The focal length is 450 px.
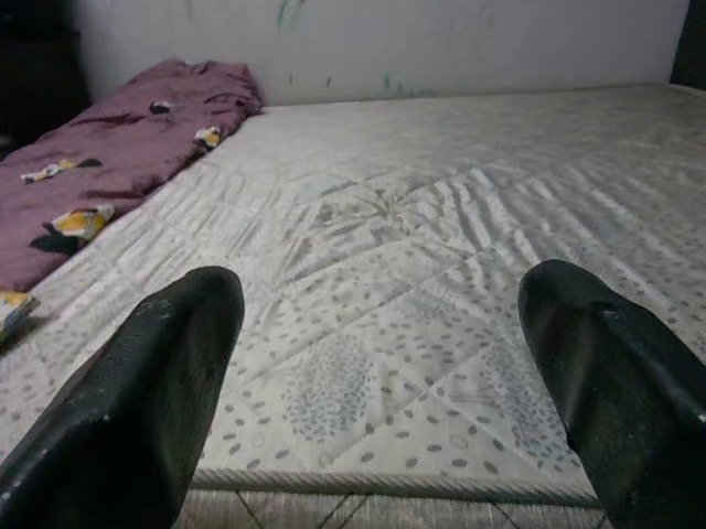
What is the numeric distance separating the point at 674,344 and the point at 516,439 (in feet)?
0.785

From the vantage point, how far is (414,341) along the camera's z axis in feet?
1.191

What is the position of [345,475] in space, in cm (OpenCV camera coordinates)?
(-0.5, 12.2, 26.3)

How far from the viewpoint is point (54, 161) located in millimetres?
891

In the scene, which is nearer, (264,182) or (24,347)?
(24,347)

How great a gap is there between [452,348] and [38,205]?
2.097ft

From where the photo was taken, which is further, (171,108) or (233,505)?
(171,108)

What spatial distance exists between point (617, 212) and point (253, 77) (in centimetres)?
115.0

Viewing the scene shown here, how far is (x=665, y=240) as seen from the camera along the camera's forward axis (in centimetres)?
48.9

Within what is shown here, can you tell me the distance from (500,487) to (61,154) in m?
1.019

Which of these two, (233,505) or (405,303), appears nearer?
(233,505)

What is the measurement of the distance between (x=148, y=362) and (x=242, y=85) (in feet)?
4.528

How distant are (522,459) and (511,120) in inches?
36.66

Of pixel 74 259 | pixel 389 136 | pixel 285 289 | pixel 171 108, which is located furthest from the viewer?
pixel 171 108

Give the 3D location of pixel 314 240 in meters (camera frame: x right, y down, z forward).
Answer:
(-0.049, -0.031, 0.547)

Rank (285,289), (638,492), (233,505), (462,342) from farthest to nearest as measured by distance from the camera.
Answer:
(285,289) → (462,342) → (233,505) → (638,492)

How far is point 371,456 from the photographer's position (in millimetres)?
276

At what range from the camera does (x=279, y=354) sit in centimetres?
36.3

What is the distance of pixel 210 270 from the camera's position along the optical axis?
0.306ft

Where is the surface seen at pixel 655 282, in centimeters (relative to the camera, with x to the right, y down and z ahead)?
(28.1, 1.5, 41.6)

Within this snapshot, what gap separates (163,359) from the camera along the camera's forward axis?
6.4 centimetres

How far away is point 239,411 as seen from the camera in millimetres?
314

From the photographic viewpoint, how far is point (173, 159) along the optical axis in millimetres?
859
